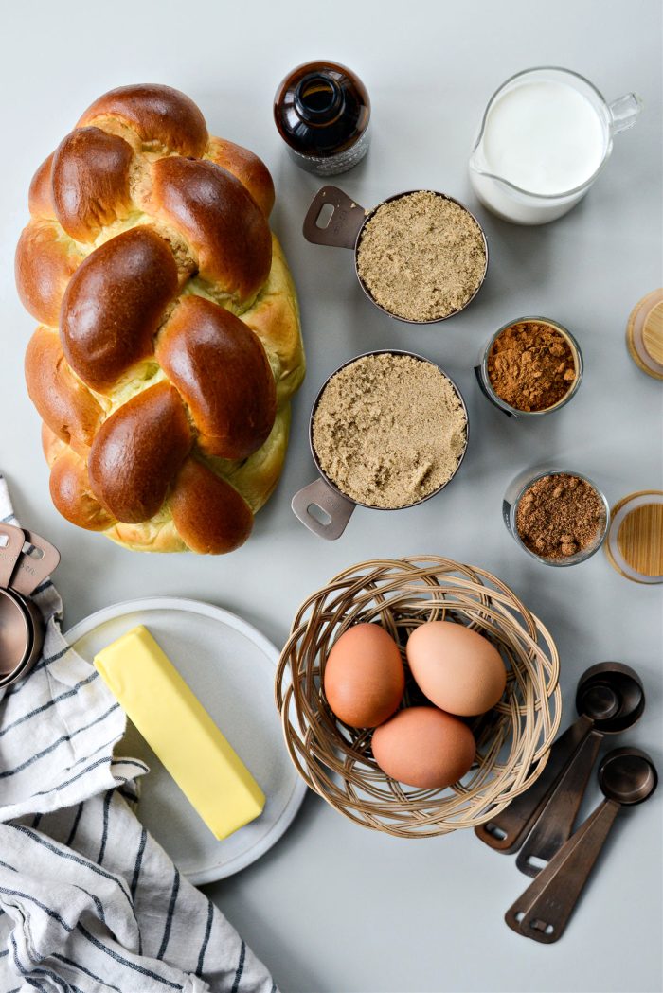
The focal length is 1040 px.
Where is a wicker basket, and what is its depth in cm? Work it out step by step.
Position in the image: (400, 615)
Edges: (290, 633), (546, 754)
Apparent span = √((546 − 290)² + (754 − 633)²) = 283 px
True span ≈ 15.0 cm
Depth = focal length × true span / apparent span = 1040 × 15.0 / 283 = 55.1 cm
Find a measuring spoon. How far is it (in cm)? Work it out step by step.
Position in the image: (567, 793)
Edges: (528, 875), (625, 666)
Apparent span = √((625 − 528)² + (875 − 666)²) = 230 px
True span ≈ 12.8 cm
Depth = focal length × true span / apparent span = 1040 × 12.8 / 230 = 57.9 cm
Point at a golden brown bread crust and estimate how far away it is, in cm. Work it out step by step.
Position in the image: (159, 328)
Edges: (139, 89), (179, 550)
Apparent span = √((179 − 139)² + (550 − 89)²) = 463 px
True span ≈ 22.4 cm
Depth = focal length × true span / apparent span = 1040 × 22.4 / 463 = 50.3 cm
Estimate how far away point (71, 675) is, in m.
0.58
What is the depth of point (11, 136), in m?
0.60
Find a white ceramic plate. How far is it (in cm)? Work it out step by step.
Position in the image: (233, 708)
Edges: (175, 599), (244, 867)
Apparent span = √((244 − 175)² + (867 − 599)²) = 277 px
True span ≈ 15.8 cm
Depth = focal length × true span / apparent span = 1040 × 15.8 / 277 = 59.3 cm
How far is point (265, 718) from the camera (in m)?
0.59
